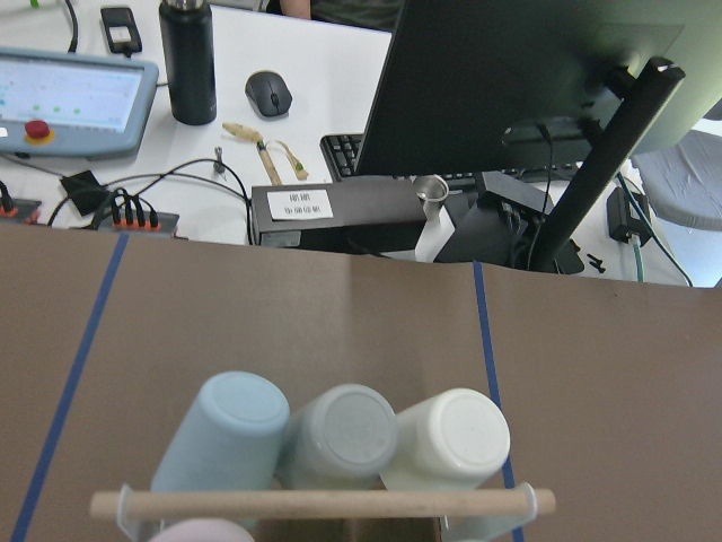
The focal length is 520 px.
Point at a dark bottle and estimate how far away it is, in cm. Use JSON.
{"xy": [186, 25], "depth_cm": 70.2}
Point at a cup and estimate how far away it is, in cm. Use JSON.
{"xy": [452, 434], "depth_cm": 32.5}
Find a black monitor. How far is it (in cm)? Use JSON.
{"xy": [492, 84], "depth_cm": 56.0}
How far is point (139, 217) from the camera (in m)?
0.651
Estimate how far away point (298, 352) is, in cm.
51.8
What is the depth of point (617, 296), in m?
0.636
